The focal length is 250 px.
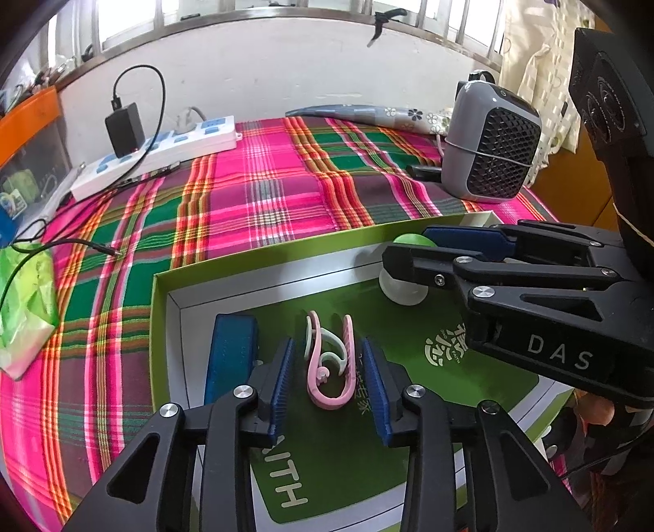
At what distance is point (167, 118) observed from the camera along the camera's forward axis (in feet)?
1.15

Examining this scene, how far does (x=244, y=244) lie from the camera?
0.17 meters

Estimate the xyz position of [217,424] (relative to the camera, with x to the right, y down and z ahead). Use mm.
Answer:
(-32, 43, 61)

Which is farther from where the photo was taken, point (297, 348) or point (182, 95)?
point (182, 95)

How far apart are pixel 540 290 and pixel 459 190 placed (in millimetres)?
203

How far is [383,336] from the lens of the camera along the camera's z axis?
0.450ft

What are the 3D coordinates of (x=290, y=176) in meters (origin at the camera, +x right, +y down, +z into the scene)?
(-0.033, -0.097, 0.225)

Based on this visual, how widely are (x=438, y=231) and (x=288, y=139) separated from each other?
0.802 ft

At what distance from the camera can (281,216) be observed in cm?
19.3

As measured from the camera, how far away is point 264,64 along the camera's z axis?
34.5 centimetres

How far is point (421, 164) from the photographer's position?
0.897ft

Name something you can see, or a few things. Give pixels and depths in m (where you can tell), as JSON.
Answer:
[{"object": "shallow green box", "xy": [262, 262], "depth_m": 0.132}, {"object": "green tissue pack", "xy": [24, 298]}, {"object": "grey fan heater", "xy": [490, 143], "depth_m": 0.170}, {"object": "white power strip", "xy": [163, 152], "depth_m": 0.229}, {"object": "blue block", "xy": [228, 351], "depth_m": 0.109}]

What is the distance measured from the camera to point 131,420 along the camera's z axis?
0.09m

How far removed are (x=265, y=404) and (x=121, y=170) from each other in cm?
32.9

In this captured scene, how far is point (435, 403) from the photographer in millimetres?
69

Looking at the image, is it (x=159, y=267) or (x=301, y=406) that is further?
(x=159, y=267)

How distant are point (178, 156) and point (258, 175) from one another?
0.12m
